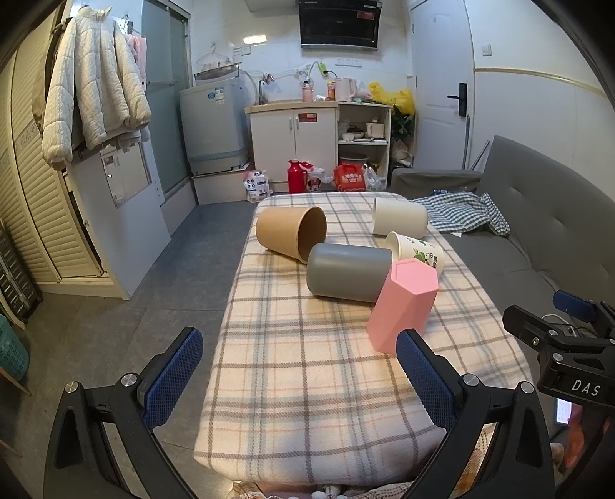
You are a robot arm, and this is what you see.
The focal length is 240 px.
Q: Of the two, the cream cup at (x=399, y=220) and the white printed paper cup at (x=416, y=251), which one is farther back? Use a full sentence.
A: Measured from the camera, the farther of the cream cup at (x=399, y=220) and the white printed paper cup at (x=416, y=251) is the cream cup.
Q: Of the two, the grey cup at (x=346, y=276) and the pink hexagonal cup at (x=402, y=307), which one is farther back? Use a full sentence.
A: Measured from the camera, the farther of the grey cup at (x=346, y=276) and the pink hexagonal cup at (x=402, y=307) is the grey cup.
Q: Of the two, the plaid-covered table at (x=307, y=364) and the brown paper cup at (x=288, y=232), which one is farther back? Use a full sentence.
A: Measured from the camera, the farther of the plaid-covered table at (x=307, y=364) and the brown paper cup at (x=288, y=232) is the brown paper cup.
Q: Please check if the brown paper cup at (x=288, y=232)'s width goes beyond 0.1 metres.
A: No
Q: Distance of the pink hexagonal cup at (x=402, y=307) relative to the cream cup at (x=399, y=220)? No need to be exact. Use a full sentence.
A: A straight line from the cream cup at (x=399, y=220) to the pink hexagonal cup at (x=402, y=307) would be 24 centimetres long.
